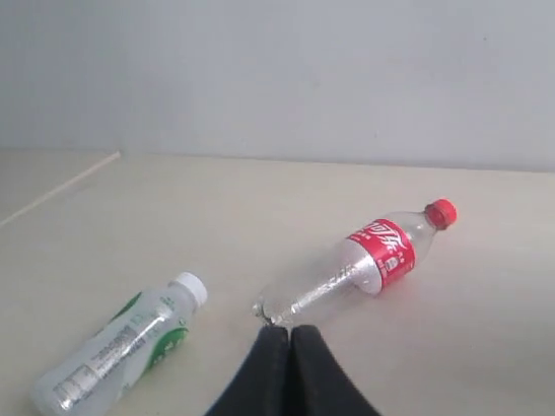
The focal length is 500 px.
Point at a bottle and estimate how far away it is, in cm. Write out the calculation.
Pixel: (75, 395)
Edge pixels: (103, 329), (144, 370)
Size in pixels = sqrt((144 - 103)^2 + (370 - 329)^2) = 58 px
True size ≈ 5.3 cm
Distance from the camera = focal length * true size / size in pixels = 500 * 5.3 / 58 = 45.7 cm
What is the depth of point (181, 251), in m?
0.67
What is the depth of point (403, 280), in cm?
51.3
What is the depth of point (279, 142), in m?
0.83
